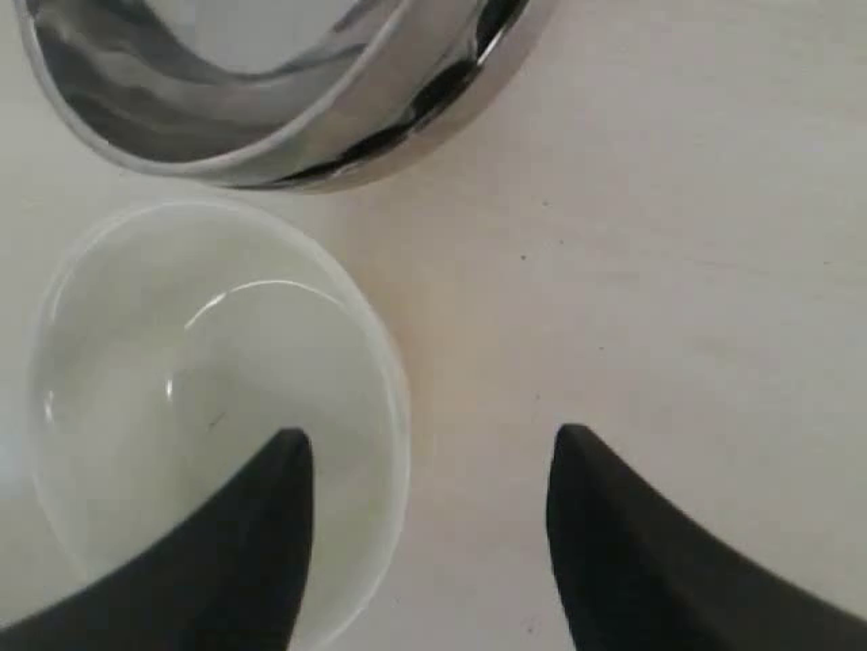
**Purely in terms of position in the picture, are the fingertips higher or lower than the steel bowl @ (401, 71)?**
lower

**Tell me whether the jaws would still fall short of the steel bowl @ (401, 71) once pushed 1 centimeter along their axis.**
yes

